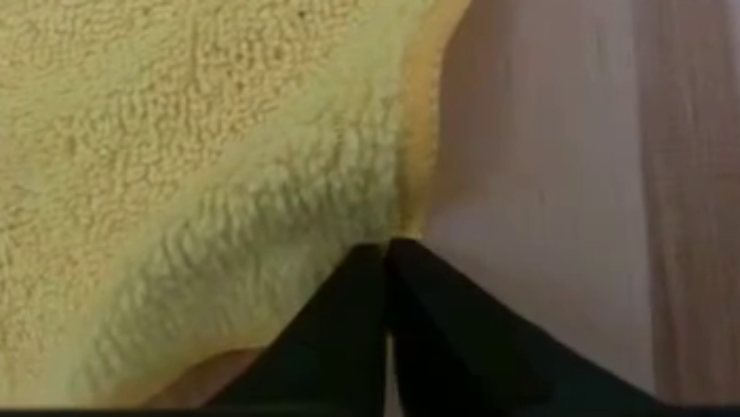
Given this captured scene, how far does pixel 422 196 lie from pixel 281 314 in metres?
0.03

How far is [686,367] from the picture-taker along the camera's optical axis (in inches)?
3.73

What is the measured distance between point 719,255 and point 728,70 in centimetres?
2.5

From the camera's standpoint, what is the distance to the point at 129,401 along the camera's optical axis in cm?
10.9

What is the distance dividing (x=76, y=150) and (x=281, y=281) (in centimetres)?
4.3

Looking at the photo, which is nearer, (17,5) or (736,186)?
(736,186)

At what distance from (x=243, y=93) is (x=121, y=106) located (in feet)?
0.07

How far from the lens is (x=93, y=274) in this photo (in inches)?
4.42

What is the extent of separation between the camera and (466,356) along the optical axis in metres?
0.07

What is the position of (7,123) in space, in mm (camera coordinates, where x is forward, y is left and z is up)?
(117, 65, 15)

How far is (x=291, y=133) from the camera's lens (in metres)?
0.10

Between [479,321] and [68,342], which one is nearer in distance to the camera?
[479,321]

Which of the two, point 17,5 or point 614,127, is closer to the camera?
point 614,127

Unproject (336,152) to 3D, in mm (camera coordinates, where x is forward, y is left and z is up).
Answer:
(102, 5, 9)

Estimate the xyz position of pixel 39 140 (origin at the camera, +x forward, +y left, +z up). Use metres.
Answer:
(0.115, 0.058, 0.012)

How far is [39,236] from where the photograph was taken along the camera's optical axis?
114 mm

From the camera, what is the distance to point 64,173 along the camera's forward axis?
114 millimetres

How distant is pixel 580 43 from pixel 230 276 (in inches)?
2.45

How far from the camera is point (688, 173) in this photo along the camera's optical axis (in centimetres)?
9.5

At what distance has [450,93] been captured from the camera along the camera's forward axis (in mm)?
101

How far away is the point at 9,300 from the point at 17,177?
0.83 inches
